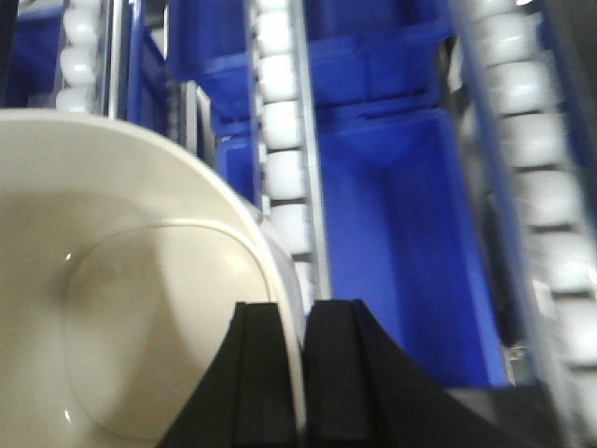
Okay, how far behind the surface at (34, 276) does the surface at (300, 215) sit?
The surface at (300, 215) is farther by 10.7 centimetres.
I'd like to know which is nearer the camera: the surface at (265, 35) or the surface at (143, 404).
Should be the surface at (143, 404).
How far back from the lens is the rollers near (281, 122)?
Close to 29.1 centimetres.
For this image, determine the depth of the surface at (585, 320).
23.1 centimetres, roughly.
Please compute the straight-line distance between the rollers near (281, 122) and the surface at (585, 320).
I'd say 19.7 centimetres.
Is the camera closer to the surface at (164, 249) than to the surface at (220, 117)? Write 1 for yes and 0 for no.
1
